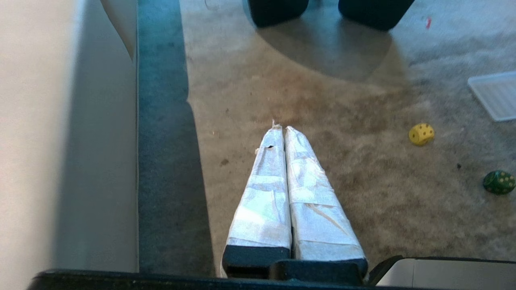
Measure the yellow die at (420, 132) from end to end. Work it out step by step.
True size ≈ 6.0 cm
Opposite edges: (415, 125), (427, 142)
Size in pixels = √((427 - 415)² + (142 - 125)²) = 21 px
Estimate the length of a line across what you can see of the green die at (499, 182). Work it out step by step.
True size ≈ 6.5 cm
Opposite edges: (499, 170), (499, 194)
Size in pixels = 194 - 170 = 24 px
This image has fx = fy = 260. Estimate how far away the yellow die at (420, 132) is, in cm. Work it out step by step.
Depth = focal length × true size / size in pixels = 260 × 6.0 / 21 = 74.3 cm
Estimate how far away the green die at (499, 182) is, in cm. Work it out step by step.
Depth = focal length × true size / size in pixels = 260 × 6.5 / 24 = 70.4 cm
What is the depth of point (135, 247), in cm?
50.4
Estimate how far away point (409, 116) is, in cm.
85.5
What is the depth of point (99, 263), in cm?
35.3
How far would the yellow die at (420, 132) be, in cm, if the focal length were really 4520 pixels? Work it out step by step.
Depth = focal length × true size / size in pixels = 4520 × 6.0 / 21 = 1291.4 cm
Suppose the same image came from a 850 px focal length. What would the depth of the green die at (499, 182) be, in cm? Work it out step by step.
Depth = focal length × true size / size in pixels = 850 × 6.5 / 24 = 230.2 cm
